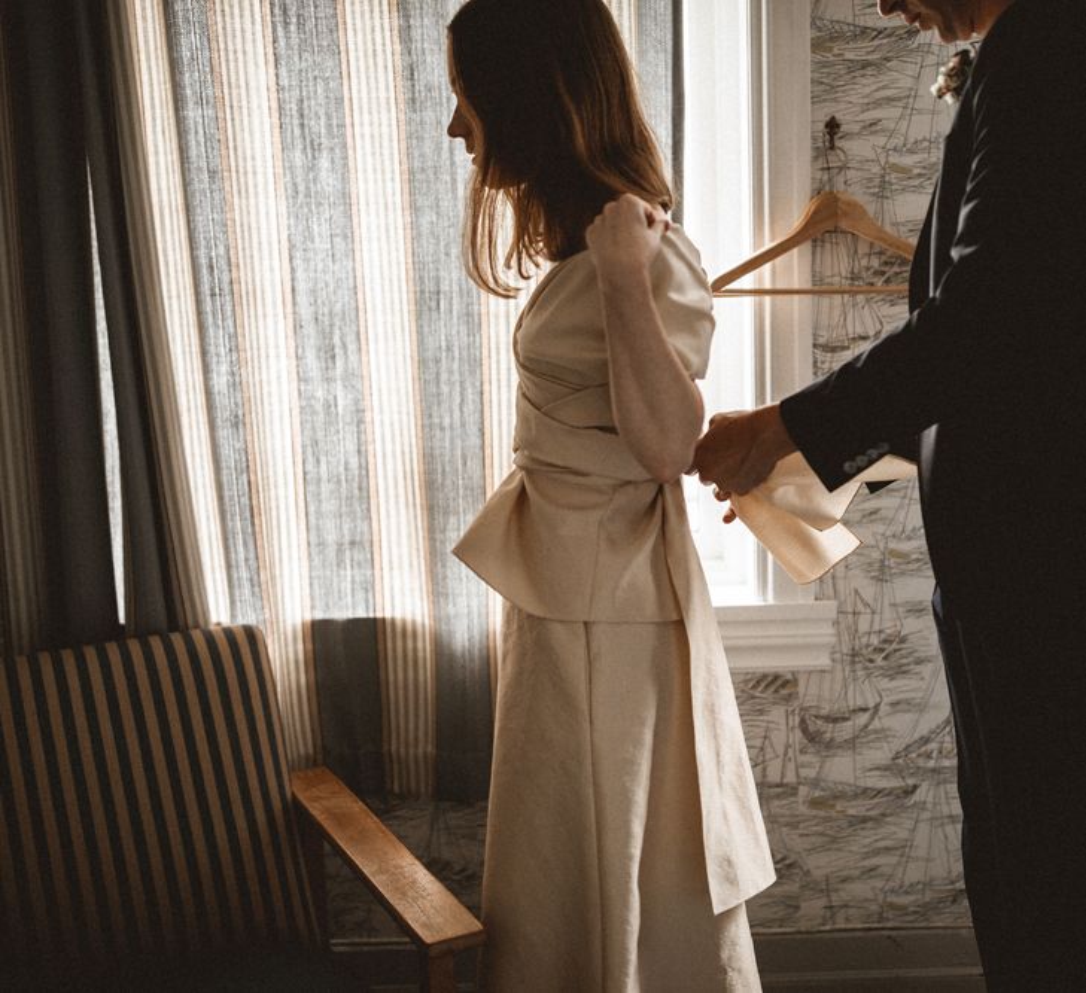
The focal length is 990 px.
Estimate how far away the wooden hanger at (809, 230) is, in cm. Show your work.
Edge pixels: (710, 287), (905, 286)
Real size ~ 33.0 cm
Size in the image = sqrt((905 - 710)**2 + (287 - 286)**2) = 195 px
Depth = focal length * real size / size in the image = 990 * 33.0 / 195 = 167.5 cm
